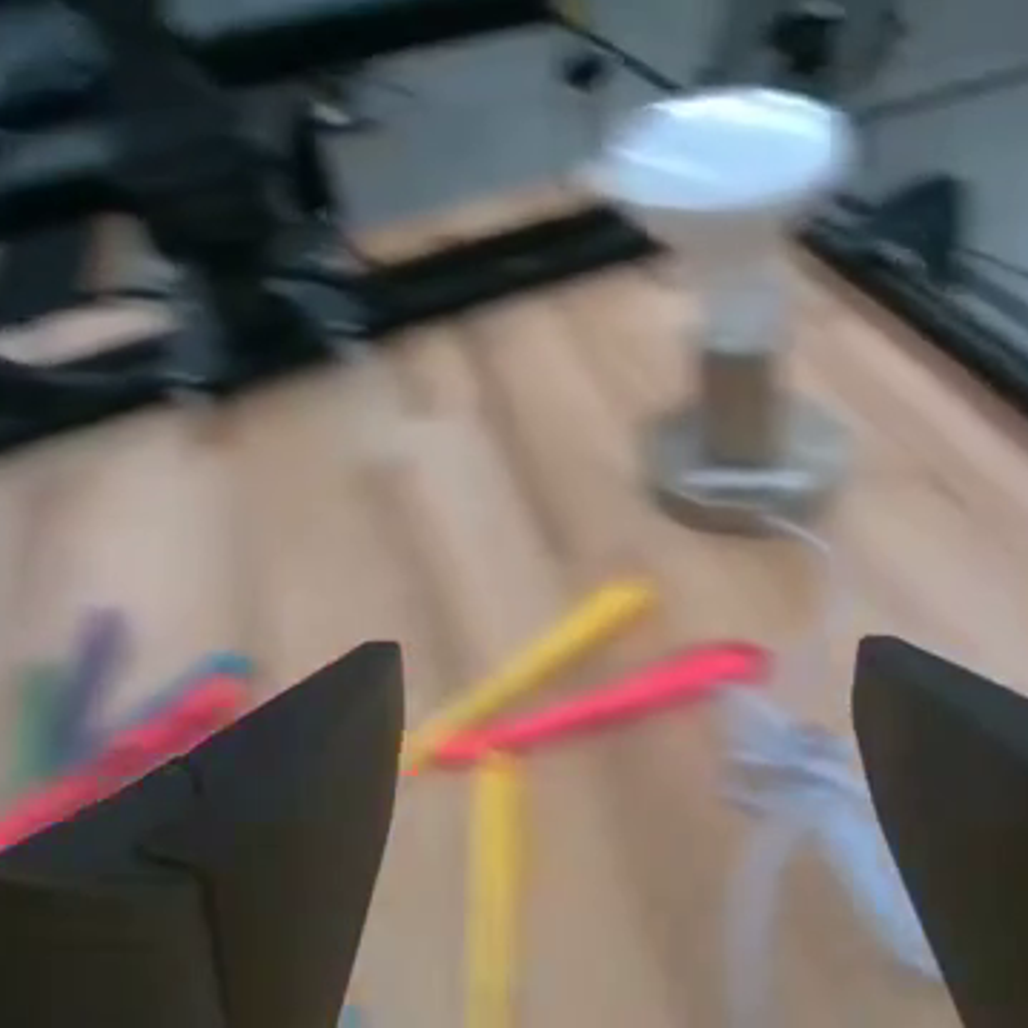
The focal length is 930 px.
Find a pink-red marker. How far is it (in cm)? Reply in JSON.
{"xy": [717, 665], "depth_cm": 37.0}
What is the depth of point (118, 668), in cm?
43.1
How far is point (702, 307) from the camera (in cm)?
39.7
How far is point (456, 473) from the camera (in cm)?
50.0
